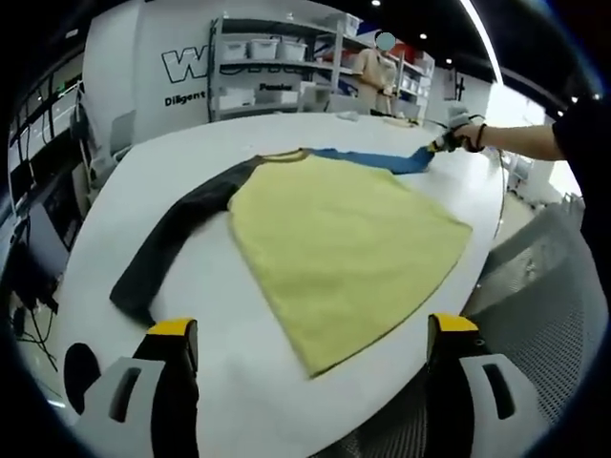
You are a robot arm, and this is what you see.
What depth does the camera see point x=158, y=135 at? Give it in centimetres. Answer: about 174.3 centimetres
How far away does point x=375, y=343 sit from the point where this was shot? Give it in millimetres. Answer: about 156 millimetres
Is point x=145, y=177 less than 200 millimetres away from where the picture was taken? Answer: nope
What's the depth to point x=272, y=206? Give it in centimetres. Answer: about 29.9 centimetres
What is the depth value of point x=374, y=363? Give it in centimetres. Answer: about 14.1 centimetres
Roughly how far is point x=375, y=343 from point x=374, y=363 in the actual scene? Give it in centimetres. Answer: about 2.0 centimetres
